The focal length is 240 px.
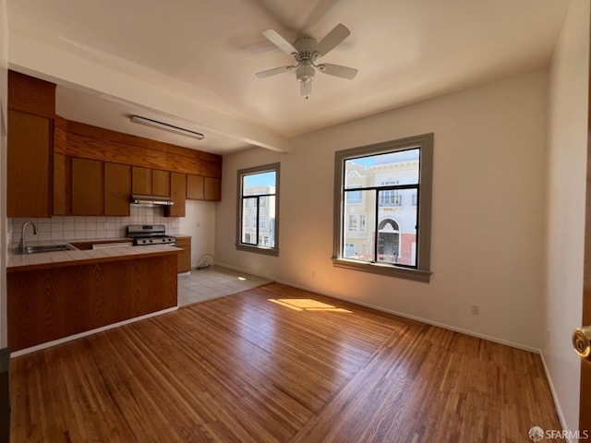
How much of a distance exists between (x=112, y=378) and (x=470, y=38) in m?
4.14

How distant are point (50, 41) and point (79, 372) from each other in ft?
9.60

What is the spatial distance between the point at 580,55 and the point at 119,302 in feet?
15.1

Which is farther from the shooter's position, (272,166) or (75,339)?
(272,166)

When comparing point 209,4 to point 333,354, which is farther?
point 333,354

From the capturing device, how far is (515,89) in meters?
2.53

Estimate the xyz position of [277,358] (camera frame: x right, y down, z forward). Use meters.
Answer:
(-0.17, 1.33, 2.35)

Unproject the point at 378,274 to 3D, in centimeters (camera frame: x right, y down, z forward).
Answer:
(120, 77, 353)

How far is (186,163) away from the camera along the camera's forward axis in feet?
18.1

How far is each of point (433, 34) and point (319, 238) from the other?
116 inches

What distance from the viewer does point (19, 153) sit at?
236 cm

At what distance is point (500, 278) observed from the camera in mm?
2631

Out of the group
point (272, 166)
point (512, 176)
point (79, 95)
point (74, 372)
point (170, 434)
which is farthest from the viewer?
point (272, 166)

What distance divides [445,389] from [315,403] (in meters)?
1.08

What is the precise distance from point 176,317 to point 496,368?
3531 millimetres

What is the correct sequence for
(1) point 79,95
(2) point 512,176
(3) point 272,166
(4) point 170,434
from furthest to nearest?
(3) point 272,166 > (1) point 79,95 > (2) point 512,176 > (4) point 170,434

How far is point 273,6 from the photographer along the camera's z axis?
1.80 m

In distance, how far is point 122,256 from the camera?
283 centimetres

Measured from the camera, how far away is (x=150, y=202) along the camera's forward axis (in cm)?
489

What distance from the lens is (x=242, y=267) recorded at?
572cm

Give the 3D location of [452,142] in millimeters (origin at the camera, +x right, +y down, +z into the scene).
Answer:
(1887, -946, 2908)

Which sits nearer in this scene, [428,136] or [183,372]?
[183,372]

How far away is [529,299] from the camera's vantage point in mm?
2498
